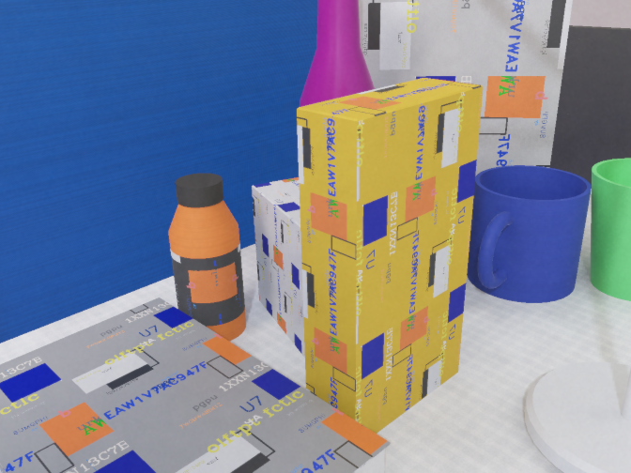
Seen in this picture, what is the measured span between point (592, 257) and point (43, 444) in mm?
396

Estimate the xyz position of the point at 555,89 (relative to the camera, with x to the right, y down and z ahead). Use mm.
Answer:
(191, -117, 504)

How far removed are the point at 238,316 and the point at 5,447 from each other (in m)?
0.17

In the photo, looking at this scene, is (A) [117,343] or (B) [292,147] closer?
(A) [117,343]

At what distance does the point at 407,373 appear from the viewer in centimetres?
34.5

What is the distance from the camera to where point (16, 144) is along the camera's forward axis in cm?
65.1

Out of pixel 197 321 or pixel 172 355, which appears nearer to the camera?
pixel 172 355

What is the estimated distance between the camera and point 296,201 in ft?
1.33

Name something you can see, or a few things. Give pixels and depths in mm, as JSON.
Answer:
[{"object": "mug", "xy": [528, 232], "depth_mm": 443}, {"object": "bottle", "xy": [207, 256], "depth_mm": 395}, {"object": "box", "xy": [386, 242], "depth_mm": 296}]

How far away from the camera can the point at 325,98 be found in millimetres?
448

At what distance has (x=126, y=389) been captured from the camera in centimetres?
33.9

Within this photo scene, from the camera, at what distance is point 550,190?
0.50m

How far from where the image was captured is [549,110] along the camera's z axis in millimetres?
511

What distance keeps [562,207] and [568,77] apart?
49.5 cm

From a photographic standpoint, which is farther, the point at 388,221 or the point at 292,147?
the point at 292,147

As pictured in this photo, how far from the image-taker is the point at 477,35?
0.50 m

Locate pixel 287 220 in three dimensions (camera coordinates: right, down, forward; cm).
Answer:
(-1.7, -1.0, 38.4)

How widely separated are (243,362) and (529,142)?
1.024ft
